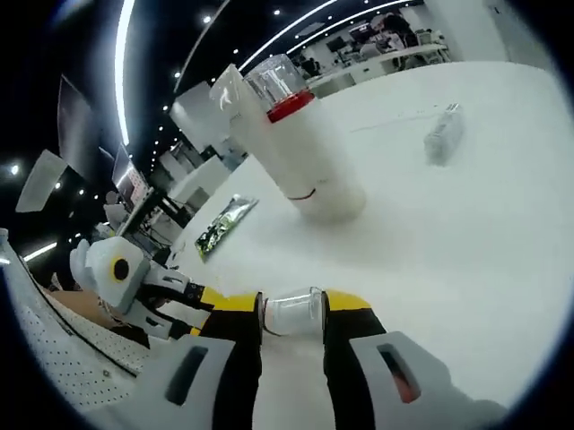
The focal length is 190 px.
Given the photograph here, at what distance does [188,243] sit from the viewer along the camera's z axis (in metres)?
0.449

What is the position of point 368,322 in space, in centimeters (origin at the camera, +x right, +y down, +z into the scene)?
(3.6, 5.2, 7.2)

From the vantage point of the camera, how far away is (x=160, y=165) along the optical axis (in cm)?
443.6

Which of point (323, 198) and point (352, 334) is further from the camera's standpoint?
point (323, 198)

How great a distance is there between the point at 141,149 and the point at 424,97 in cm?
613.2

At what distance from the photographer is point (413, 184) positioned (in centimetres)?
17.3

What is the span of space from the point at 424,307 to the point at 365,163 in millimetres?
209

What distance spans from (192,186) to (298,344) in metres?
2.076

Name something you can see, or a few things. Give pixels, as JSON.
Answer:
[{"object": "clear cap", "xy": [291, 311]}]

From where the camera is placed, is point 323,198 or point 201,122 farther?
point 201,122

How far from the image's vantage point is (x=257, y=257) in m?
0.242

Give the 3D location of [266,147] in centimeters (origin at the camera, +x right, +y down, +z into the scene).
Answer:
(-2.3, -6.0, 17.2)

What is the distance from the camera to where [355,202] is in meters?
0.184

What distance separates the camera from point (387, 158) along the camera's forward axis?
0.232 metres

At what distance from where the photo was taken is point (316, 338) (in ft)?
0.411

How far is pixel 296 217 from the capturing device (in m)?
0.257

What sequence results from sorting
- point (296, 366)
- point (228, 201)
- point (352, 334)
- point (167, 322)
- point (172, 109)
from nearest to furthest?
point (352, 334) → point (296, 366) → point (167, 322) → point (228, 201) → point (172, 109)

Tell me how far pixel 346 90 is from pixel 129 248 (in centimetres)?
97.8
